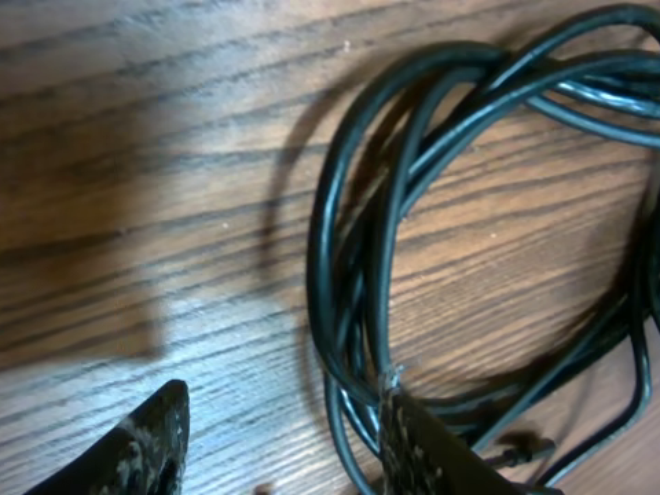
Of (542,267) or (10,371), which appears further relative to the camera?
(542,267)

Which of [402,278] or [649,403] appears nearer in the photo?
[402,278]

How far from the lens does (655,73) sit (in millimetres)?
124

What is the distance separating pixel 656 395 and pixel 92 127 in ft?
0.937

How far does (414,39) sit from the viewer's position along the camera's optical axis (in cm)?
10.6

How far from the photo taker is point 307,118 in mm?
100

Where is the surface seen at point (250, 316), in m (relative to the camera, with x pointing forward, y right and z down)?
(0.110, -0.020, 0.017)

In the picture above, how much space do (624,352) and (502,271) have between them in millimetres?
105

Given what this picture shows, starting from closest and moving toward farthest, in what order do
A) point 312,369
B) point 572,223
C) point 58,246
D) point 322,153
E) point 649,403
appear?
point 58,246, point 322,153, point 312,369, point 572,223, point 649,403

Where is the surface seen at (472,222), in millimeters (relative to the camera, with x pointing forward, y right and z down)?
(136, 42, -8)

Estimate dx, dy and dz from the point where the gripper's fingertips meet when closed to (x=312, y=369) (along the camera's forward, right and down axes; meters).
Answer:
(0.031, 0.004, 0.000)

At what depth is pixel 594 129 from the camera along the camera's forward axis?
128mm

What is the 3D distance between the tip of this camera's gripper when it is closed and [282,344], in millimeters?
25

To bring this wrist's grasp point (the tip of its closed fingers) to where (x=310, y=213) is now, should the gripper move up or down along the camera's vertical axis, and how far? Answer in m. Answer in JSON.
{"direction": "up", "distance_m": 0.042}

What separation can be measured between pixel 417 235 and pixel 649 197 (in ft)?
0.354

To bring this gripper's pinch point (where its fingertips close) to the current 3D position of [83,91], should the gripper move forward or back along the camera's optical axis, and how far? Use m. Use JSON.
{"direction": "back", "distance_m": 0.018}

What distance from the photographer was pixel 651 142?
0.439 feet

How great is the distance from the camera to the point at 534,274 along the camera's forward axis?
0.522ft

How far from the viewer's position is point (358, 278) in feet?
0.367

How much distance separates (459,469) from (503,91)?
0.085 m

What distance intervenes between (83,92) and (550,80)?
0.103 meters

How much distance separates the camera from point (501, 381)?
0.172 m

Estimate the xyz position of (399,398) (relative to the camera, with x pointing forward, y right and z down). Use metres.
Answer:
(0.087, 0.013, 0.029)

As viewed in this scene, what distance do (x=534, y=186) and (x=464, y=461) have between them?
0.338 ft

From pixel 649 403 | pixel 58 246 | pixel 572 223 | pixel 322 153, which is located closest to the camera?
pixel 58 246

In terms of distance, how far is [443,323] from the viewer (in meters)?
0.146

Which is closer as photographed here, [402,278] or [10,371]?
[10,371]
